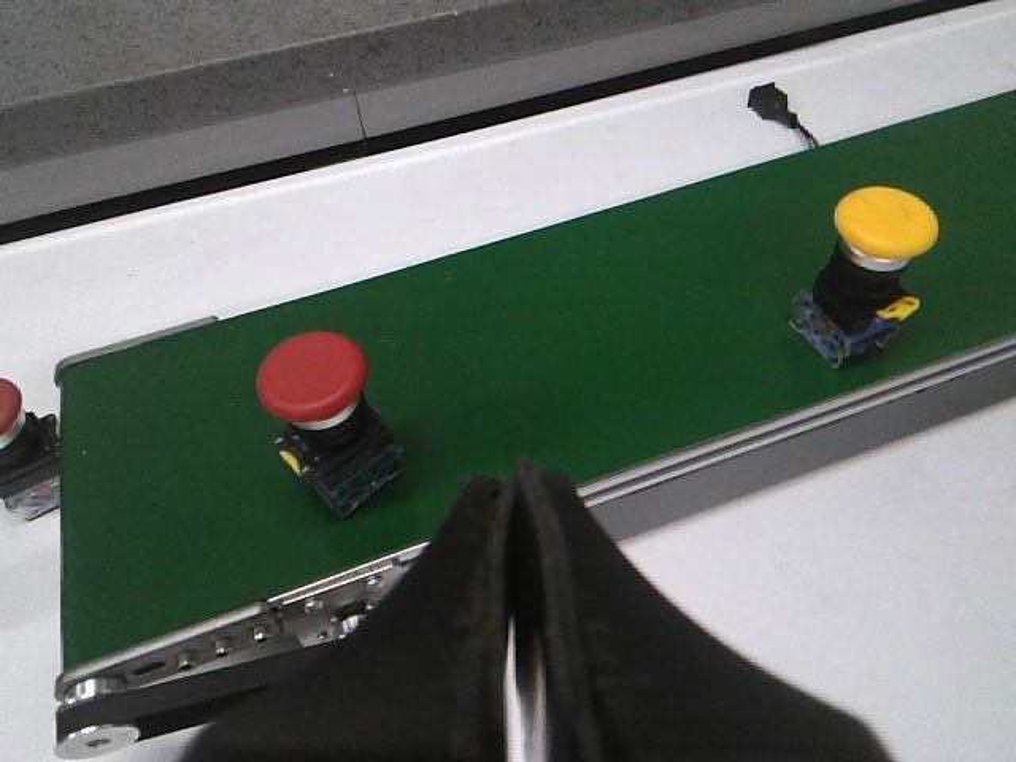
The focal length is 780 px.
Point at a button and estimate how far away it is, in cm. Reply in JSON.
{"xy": [311, 377], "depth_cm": 28.3}
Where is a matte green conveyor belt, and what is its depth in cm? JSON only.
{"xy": [594, 345], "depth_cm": 36.8}
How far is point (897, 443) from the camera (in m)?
0.406
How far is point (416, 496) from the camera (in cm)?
32.4
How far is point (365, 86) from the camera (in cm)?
52.6
